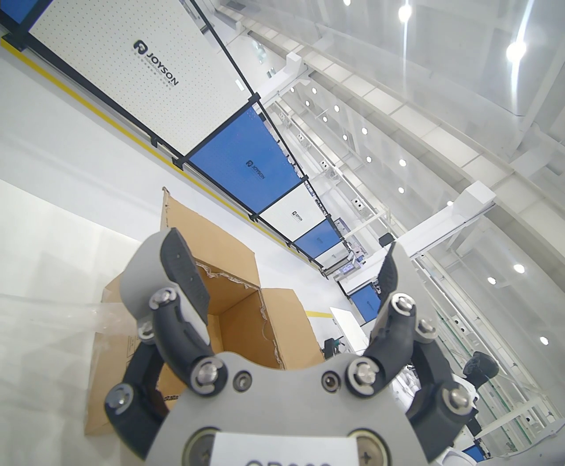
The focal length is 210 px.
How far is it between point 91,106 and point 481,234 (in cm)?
1061.5

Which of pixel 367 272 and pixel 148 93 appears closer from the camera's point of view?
pixel 148 93

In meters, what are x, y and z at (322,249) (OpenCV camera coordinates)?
(0.973, 0.419, 5.737)

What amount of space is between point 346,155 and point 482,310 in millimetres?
8553

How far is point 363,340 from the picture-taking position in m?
2.009

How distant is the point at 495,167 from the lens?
623.7 cm

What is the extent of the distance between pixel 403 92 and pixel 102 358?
972.9 cm

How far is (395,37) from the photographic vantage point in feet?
19.854

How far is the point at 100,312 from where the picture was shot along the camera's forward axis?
35.8 cm

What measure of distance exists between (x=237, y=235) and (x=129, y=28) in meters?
2.143

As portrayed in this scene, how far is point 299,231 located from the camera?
15.263 ft

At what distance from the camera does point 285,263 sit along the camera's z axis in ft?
12.875

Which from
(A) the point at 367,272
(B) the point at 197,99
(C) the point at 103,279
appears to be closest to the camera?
(C) the point at 103,279

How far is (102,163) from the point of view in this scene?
139.4cm

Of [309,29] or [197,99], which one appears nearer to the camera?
[197,99]

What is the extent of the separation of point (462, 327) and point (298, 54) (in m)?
13.728

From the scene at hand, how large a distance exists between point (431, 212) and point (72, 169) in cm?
1019.4

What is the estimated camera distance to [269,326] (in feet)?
1.767

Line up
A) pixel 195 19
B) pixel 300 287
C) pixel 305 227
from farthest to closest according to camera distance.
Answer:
pixel 305 227
pixel 300 287
pixel 195 19

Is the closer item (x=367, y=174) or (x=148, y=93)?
(x=148, y=93)

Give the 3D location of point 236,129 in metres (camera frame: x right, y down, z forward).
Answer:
(-0.591, -1.218, 2.440)

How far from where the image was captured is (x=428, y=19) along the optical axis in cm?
493.9

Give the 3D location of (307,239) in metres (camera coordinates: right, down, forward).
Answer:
(0.499, 0.136, 5.047)
